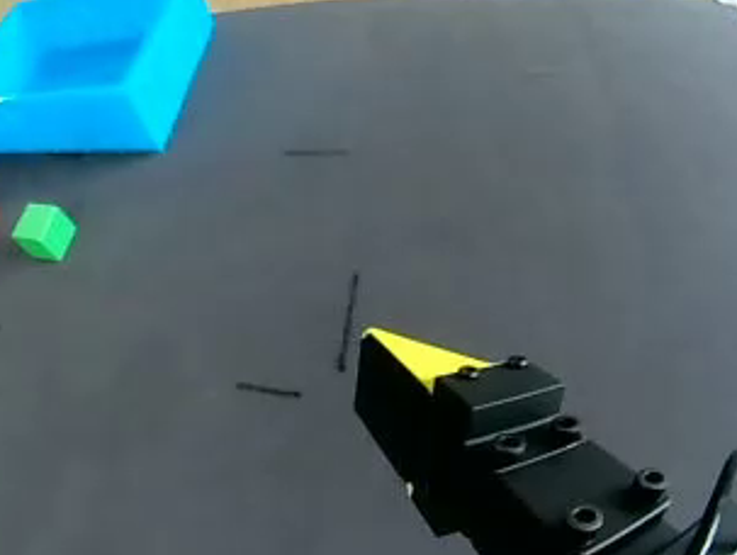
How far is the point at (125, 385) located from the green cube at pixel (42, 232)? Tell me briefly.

I'd say 0.129 metres.

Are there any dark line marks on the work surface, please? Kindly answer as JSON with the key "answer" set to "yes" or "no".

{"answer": "yes"}

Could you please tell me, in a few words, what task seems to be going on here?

Probably putting a cube in a bin

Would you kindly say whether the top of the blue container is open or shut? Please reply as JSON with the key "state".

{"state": "open"}

